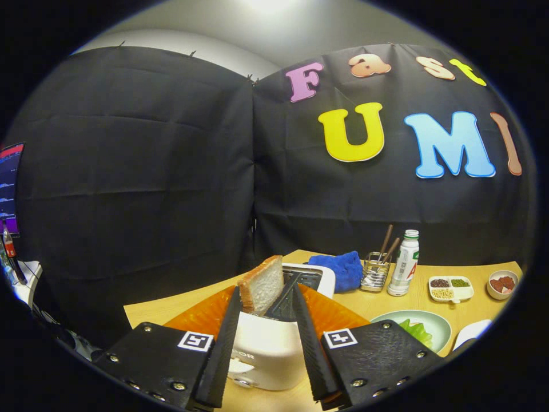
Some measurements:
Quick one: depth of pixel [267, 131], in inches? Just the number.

41.3

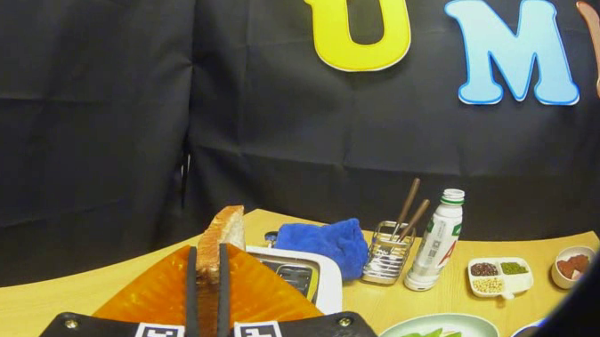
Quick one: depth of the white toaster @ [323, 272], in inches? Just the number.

9.3

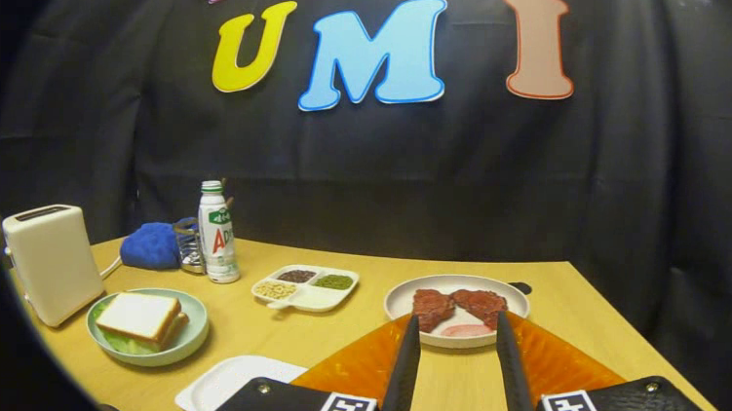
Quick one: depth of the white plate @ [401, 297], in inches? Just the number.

18.3

